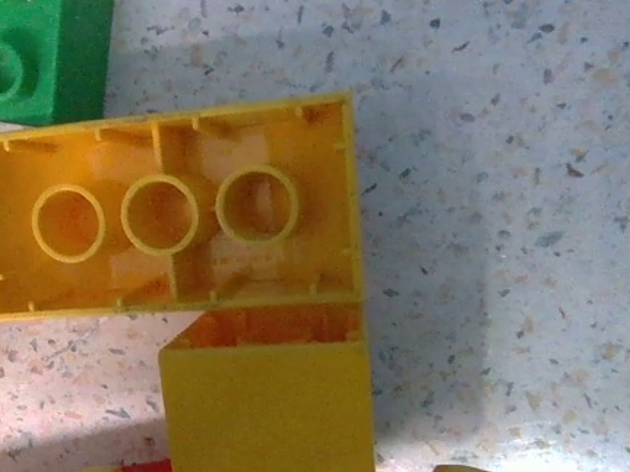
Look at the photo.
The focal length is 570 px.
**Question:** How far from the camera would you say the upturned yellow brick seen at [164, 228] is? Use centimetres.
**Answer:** 10.1 centimetres or so.

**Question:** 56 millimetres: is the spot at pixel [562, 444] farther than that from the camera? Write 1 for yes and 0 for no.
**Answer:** 1

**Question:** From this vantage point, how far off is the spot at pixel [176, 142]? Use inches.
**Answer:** Maybe 3.9 inches.

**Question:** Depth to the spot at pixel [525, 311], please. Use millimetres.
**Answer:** Roughly 110 millimetres from the viewpoint.

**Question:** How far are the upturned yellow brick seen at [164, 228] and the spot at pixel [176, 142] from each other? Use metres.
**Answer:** roughly 0.015 metres

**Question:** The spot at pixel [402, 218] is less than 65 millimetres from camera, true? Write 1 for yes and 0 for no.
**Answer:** 0

